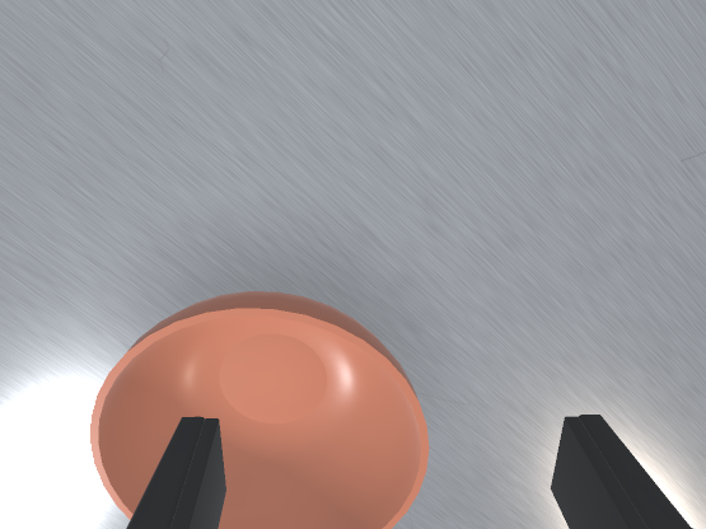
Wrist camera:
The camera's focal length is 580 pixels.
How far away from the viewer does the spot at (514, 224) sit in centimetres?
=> 23.8cm
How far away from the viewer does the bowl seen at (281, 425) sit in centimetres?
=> 27.1cm
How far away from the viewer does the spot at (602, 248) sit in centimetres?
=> 24.4cm
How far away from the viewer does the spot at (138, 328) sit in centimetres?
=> 25.3cm
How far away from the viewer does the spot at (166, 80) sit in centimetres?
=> 21.2cm
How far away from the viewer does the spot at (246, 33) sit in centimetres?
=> 20.6cm
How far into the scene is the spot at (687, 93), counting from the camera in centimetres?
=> 22.0cm
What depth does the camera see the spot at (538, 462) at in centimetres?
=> 28.9cm
